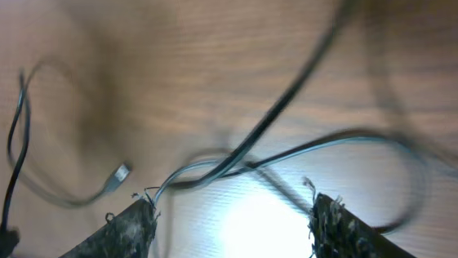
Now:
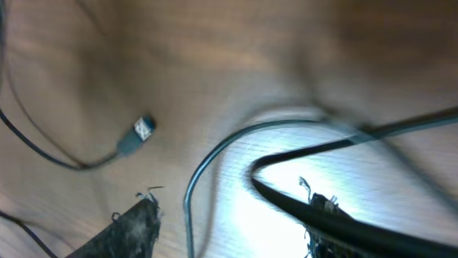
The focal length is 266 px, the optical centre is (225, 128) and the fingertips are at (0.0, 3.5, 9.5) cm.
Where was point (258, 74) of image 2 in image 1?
[192, 135]
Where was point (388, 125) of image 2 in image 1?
[259, 161]
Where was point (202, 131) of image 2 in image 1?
[161, 171]
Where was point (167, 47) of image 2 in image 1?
[136, 120]
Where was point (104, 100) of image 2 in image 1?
[96, 153]
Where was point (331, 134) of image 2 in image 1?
[232, 168]
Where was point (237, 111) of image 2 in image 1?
[180, 157]
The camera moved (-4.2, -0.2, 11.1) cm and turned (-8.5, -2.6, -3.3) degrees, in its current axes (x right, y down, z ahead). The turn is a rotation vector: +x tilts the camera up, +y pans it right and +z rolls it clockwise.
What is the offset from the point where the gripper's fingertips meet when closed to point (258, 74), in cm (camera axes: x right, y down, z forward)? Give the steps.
Same point in image 1: (192, 135)
Lens distortion: small
Without the rotation = (192, 135) rotated by (8.5, 2.6, 3.3) degrees = (205, 94)
Disparity in x = 205 - 258 = -53 px
Pixels from centre = 205 - 225 = -20 px
Depth = (focal length · move right - pixels from centre · move ahead) / disparity = (266 · (-4.2) - (-20) · 11.1) / (-53) = (-1117.2 - (-222)) / (-53) = -895.2 / (-53) = 16.9 cm
Right of the camera = (x - centre x) · depth / focal length = (258 - 225) · 16.9 / 266 = 2.1 cm
Down from the camera = (y - centre y) · depth / focal length = (74 - 128) · 16.9 / 266 = -3.4 cm
From the fingertips = (right, down, depth) - fingertips = (2.1, -3.4, 16.9) - (0.0, 3.5, 9.5) = (2.1, -6.9, 7.4) cm
Would the fingertips close on that exact spot? no
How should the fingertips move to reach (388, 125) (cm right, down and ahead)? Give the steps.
Same point in image 1: (259, 161)
Lens distortion: small
Without the rotation = (259, 161) rotated by (8.5, 2.6, 3.3) degrees = (270, 124)
Disparity in x = 270 - 388 = -118 px
Pixels from centre = 270 - 225 = 45 px
Depth = (focal length · move right - pixels from centre · move ahead) / disparity = (266 · (-4.2) - 45 · 11.1) / (-118) = (-1117.2 - 499.5) / (-118) = -1616.7 / (-118) = 13.7 cm
Right of the camera = (x - centre x) · depth / focal length = (388 - 225) · 13.7 / 266 = 8.4 cm
Down from the camera = (y - centre y) · depth / focal length = (125 - 128) · 13.7 / 266 = -0.2 cm
From the fingertips = (right, down, depth) - fingertips = (8.4, -0.2, 13.7) - (0.0, 3.5, 9.5) = (8.4, -3.7, 4.2) cm
Would the fingertips close on that exact spot? no
